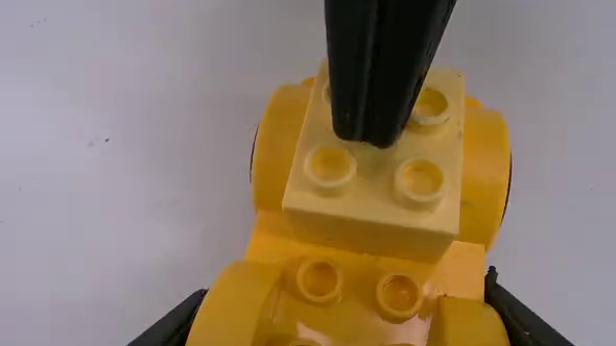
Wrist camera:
Question: Could you work out the full three-part move from my fingertips to the pale yellow studded block seen at [365, 204]? No need to be exact. Spell it out.
Answer: right zero centimetres / up three centimetres / back one centimetre

Question: Is the glossy yellow plastic toy car seen at [347, 325] at a distance of less than 0.8 centimetres from the tips of the gripper fingers? Write 1 for yes and 0 for no.
Answer: 0

